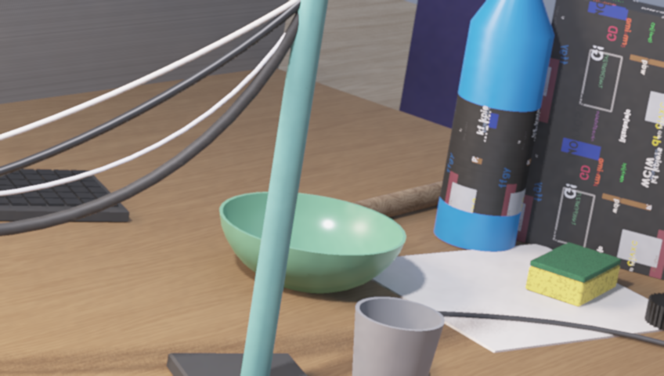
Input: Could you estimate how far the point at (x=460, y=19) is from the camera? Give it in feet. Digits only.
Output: 16.6
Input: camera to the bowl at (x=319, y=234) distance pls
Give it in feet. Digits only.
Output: 7.0
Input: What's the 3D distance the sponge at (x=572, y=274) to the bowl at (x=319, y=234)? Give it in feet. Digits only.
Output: 0.8
